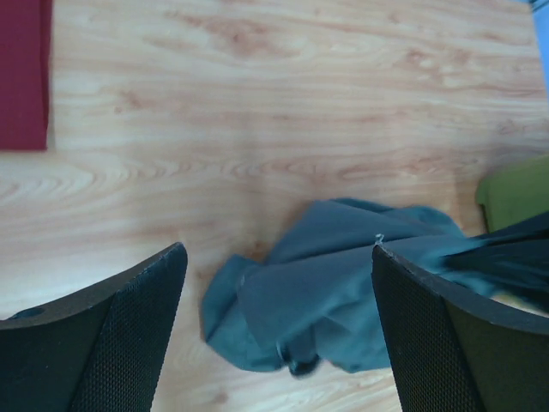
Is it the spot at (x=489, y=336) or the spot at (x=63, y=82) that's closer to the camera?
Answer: The spot at (x=489, y=336), it seems.
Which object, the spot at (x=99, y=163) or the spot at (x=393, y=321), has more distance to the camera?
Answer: The spot at (x=99, y=163) lies farther out.
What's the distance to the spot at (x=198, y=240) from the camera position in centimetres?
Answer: Around 38.6 centimetres.
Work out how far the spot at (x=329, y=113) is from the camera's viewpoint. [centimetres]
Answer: About 47.8 centimetres.
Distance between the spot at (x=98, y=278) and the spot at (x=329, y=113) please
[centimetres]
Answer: Roughly 35.8 centimetres.
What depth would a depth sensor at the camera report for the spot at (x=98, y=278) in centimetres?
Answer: Looks like 34.1 centimetres.
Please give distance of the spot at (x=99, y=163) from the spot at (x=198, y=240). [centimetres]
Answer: It's about 13.4 centimetres.
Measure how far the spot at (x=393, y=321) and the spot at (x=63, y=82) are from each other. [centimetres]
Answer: ~39.5 centimetres
